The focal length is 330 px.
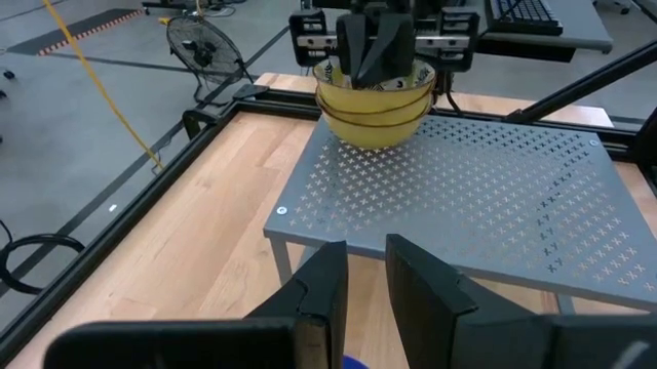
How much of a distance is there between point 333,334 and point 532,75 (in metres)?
3.097

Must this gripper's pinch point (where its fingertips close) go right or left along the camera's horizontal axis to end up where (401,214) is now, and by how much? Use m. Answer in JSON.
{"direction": "right", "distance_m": 0.053}

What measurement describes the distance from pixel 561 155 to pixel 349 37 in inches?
9.72

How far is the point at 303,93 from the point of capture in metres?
0.705

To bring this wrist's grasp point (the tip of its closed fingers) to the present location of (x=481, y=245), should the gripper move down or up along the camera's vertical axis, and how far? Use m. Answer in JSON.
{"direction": "down", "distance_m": 0.028}

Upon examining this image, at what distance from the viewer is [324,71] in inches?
13.99

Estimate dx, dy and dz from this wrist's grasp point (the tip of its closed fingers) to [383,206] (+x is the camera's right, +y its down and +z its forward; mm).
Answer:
(37, -2, 193)

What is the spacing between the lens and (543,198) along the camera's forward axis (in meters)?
0.300

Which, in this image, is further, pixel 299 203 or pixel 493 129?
pixel 493 129

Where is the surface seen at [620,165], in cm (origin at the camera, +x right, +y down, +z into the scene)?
(47.6, -3.7, 54.1)

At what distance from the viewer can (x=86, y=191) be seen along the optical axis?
1821mm

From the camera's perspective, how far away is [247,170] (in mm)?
557

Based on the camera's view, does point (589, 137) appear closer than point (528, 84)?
Yes

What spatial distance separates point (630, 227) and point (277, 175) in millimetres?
437

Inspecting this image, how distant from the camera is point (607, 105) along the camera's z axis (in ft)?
7.613

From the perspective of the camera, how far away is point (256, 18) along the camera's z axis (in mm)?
3768

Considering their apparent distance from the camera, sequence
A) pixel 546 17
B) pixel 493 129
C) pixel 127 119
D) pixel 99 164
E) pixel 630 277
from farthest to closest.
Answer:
pixel 127 119 → pixel 99 164 → pixel 546 17 → pixel 493 129 → pixel 630 277

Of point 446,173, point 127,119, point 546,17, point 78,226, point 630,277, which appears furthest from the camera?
point 127,119

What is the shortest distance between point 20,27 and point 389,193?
5.186 meters

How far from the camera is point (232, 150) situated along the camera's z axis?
0.598 metres

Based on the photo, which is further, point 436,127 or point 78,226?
point 78,226

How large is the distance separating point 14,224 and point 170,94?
1369 mm

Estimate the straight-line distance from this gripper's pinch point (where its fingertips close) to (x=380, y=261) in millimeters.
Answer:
322

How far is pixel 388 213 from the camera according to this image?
0.297m

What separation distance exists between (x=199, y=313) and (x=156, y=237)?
144mm

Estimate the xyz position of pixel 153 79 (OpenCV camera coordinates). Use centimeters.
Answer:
(-151.8, -92.8, 281.7)

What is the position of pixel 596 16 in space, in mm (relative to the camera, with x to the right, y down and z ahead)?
(670, -432, 829)
